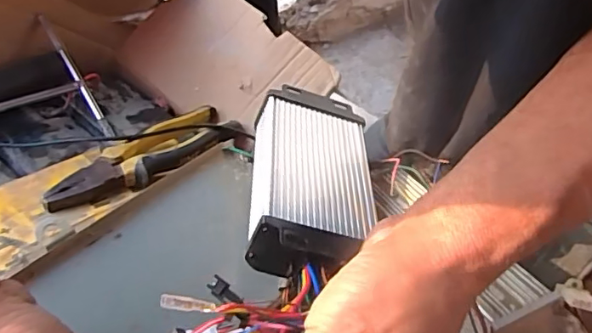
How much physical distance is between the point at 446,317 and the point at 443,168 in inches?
7.86

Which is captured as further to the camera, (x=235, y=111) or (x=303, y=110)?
(x=235, y=111)

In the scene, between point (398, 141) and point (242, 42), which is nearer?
point (398, 141)

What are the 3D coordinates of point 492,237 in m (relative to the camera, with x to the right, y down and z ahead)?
(0.080, 0.029, 0.222)

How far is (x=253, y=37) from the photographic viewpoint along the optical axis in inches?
22.86

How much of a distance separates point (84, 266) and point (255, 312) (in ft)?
0.514

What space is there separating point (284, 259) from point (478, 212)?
165mm

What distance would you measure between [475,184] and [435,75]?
4.66 inches

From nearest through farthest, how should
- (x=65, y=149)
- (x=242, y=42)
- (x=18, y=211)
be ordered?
(x=18, y=211)
(x=65, y=149)
(x=242, y=42)

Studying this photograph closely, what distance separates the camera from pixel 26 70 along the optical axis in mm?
543

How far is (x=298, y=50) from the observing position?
0.561 metres

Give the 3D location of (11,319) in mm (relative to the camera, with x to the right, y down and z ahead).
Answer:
(-126, 68, 241)

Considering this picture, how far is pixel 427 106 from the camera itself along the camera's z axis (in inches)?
14.50

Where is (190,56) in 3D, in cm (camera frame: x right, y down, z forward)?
(-11.7, -12.2, 60.0)

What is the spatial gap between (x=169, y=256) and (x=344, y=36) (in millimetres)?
888

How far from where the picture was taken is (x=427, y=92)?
1.165 ft

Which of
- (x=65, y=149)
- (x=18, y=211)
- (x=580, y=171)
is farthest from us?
(x=65, y=149)

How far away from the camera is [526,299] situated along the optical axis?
0.318 m

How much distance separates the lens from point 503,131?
24.7 centimetres

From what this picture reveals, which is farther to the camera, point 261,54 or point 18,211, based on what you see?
point 261,54

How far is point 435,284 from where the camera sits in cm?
22.2

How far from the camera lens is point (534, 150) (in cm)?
22.8

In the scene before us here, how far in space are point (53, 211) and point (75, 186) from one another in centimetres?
2.5
